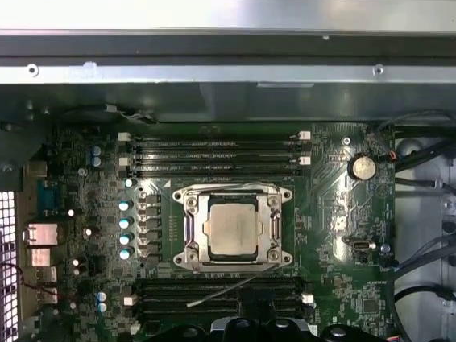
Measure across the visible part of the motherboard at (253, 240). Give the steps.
True span: about 28.6 cm
Opposite edges: (52, 248), (394, 236)
Apparent span = sqrt((394 - 52)^2 + (248 - 236)^2) = 342 px
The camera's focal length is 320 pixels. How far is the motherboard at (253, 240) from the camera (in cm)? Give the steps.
Depth = focal length * true span / apparent span = 320 * 28.6 / 342 = 26.8 cm
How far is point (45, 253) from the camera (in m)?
0.247
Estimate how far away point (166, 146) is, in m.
0.273
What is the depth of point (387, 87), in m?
0.136
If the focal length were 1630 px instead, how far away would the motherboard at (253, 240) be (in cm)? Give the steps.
Depth = focal length * true span / apparent span = 1630 * 28.6 / 342 = 136.3 cm
